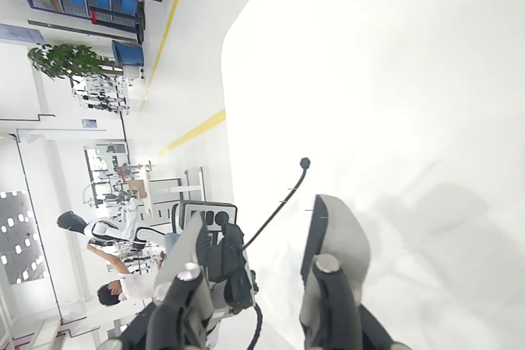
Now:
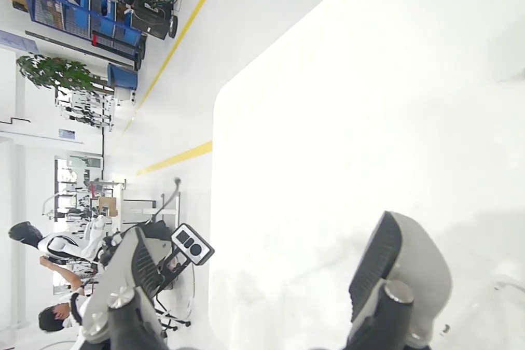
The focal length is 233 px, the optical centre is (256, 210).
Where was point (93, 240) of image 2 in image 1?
[129, 222]
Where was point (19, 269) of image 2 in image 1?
[76, 253]
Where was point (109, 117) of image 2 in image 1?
[123, 100]
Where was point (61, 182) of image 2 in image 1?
[94, 171]
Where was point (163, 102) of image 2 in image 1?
[172, 74]
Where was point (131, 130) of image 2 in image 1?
[146, 110]
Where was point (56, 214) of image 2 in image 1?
[95, 201]
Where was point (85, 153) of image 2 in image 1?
[109, 140]
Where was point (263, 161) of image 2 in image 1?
[283, 114]
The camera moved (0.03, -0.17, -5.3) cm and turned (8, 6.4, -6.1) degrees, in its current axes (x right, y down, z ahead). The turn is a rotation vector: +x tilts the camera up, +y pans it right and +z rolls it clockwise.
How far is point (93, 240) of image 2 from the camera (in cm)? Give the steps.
Match in image 1: (129, 222)
Lens distortion: small
Corrected for the turn = (129, 222) rotated by (-8, -6.4, 6.1) degrees = (88, 241)
Parallax in x = 88 - 93 = -5 px, too small to triangulate
Estimated depth ≈ 247.9 cm
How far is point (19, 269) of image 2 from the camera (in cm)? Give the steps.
Match in image 1: (76, 253)
Lens distortion: small
Corrected for the turn = (76, 253) rotated by (-8, -6.4, 6.1) degrees = (17, 270)
Parallax in x = 17 - 19 = -2 px, too small to triangulate
Estimated depth ≈ 483.7 cm
